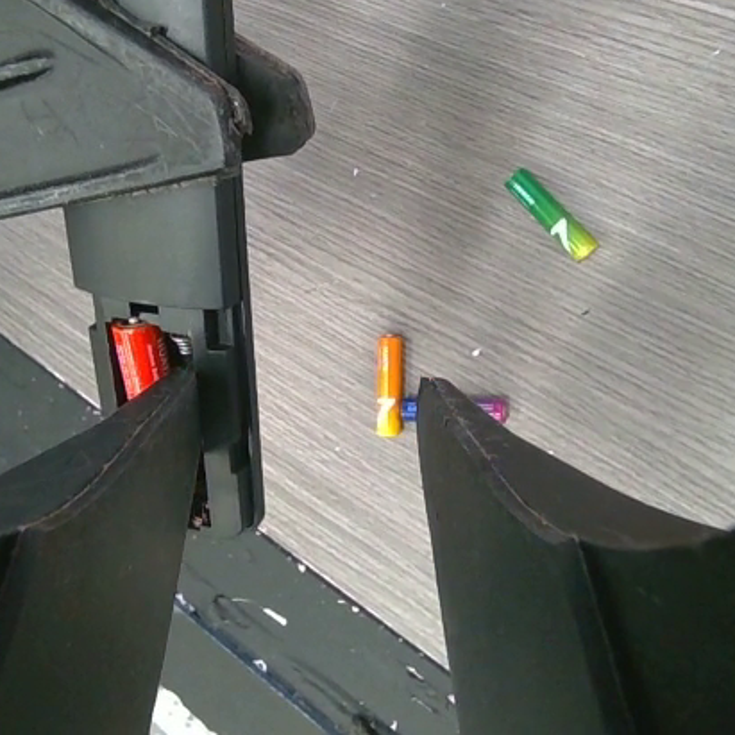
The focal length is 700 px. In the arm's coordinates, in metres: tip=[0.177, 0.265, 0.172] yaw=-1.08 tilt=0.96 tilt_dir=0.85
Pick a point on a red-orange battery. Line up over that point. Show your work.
Red-orange battery: pixel (140, 342)
Spot straight below the gripper: (478, 349)
Error right in the picture ≈ -0.024 m
Error up in the picture ≈ 0.010 m
Picture right, in the arm's axes = (cos(yaw), sin(yaw)) = (cos(-1.08), sin(-1.08)) = (0.471, -0.882)
Picture up, in the arm's axes = (-sin(yaw), cos(yaw)) = (0.882, 0.471)
Move = error right · picture right + error up · picture up = -0.024 · (0.471, -0.882) + 0.010 · (0.882, 0.471) = (-0.002, 0.026) m
New position = tip + move = (0.177, 0.265) + (-0.002, 0.026) = (0.175, 0.291) m
Length of the move = √((-0.002)² + 0.026²) = 0.026 m
Lined up already (within 0.02 m)? 0.026 ≥ 0.02, so no
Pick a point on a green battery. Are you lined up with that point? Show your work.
Green battery: pixel (576, 242)
Spot straight below the gripper: (478, 349)
Error right in the picture ≈ 0.039 m
Error up in the picture ≈ 0.041 m
Picture right, in the arm's axes = (cos(yaw), sin(yaw)) = (cos(-1.08), sin(-1.08)) = (0.471, -0.882)
Picture up, in the arm's axes = (-sin(yaw), cos(yaw)) = (0.882, 0.471)
Move = error right · picture right + error up · picture up = 0.039 · (0.471, -0.882) + 0.041 · (0.882, 0.471) = (0.055, -0.015) m
New position = tip + move = (0.177, 0.265) + (0.055, -0.015) = (0.232, 0.250) m
Length of the move = √(0.055² + (-0.015)²) = 0.057 m
Lined up (within 0.02 m)? 0.057 ≥ 0.02, so no
